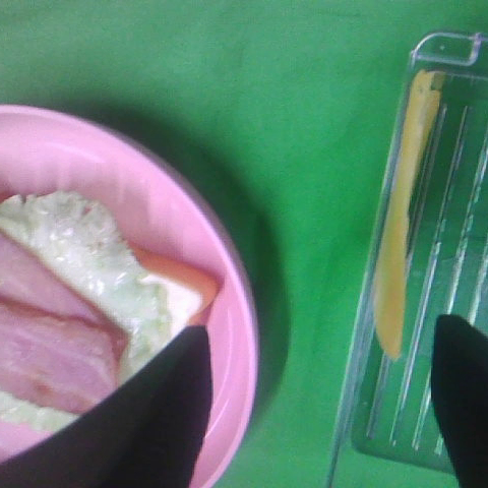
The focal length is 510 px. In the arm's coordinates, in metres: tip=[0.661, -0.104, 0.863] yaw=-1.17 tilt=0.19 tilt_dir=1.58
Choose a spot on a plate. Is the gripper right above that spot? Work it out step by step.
Plate: at (43, 151)
Spot straight below the gripper: (353, 222)
Error right in the image ≈ -0.144 m
Error up in the image ≈ 0.027 m
Image right, in the arm's axes = (cos(yaw), sin(yaw)) = (cos(-1.17), sin(-1.17)) = (0.390, -0.921)
Image up, in the arm's axes = (-sin(yaw), cos(yaw)) = (0.921, 0.390)
Move = error right · image right + error up · image up = -0.144 · (0.390, -0.921) + 0.027 · (0.921, 0.390) = (-0.031, 0.143) m
Goal = tip + move = (0.661, -0.104) + (-0.031, 0.143) = (0.630, 0.039) m
Distance to move = √((-0.031)² + 0.143²) = 0.146 m
Lined up (within 0.02 m)? 0.146 ≥ 0.02, so no
